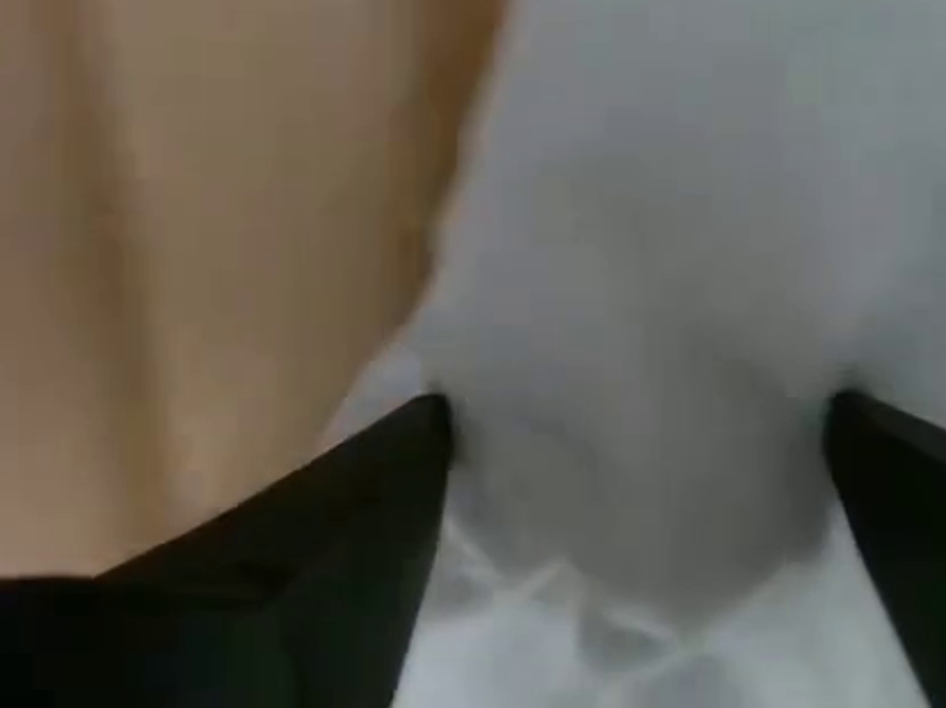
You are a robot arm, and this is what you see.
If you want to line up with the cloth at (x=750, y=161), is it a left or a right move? Right
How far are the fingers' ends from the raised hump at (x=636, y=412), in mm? Roughly 2 millimeters
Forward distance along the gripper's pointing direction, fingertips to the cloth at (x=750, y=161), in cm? Roughly 0.7 centimeters
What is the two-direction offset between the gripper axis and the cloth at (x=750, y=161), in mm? 15 millimeters right / 38 millimeters up
